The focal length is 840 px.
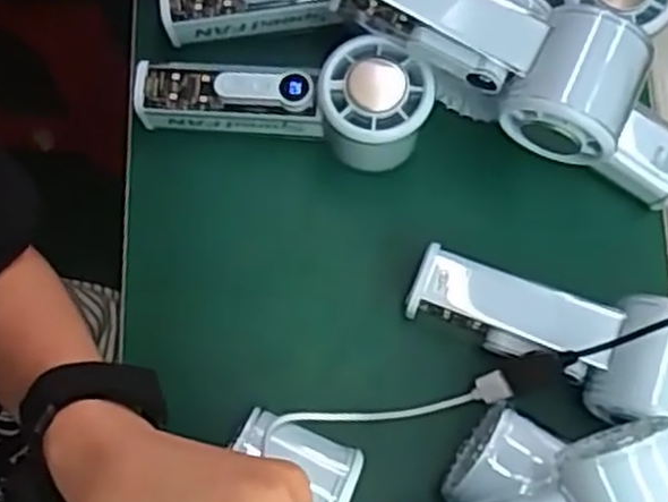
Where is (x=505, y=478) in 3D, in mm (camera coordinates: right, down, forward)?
(78, 103, 389)

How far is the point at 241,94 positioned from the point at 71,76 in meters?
0.773

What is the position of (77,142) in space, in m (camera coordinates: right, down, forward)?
(-0.356, -0.151, 1.145)

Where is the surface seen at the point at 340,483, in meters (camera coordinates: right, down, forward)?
(0.003, 0.106, 0.387)

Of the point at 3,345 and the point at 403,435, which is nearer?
the point at 3,345

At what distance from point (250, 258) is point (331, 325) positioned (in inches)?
2.27

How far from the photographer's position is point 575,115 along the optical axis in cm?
38.7

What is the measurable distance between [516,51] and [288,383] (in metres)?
0.204

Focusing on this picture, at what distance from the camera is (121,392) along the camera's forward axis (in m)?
0.338

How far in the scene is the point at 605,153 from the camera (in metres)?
0.406

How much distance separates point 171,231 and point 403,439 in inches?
6.57

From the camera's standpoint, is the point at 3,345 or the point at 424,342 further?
the point at 424,342

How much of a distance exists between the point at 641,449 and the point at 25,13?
99.8cm

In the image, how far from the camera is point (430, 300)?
0.429m

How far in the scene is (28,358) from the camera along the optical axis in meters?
0.395

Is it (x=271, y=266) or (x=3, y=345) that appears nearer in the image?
(x=3, y=345)

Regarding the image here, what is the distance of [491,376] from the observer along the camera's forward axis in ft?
1.407

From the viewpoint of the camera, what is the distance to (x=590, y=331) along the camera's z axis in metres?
0.421

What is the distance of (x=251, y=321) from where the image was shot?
45.7 cm

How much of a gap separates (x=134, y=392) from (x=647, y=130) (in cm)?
29.4

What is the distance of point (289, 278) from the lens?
46.0 centimetres
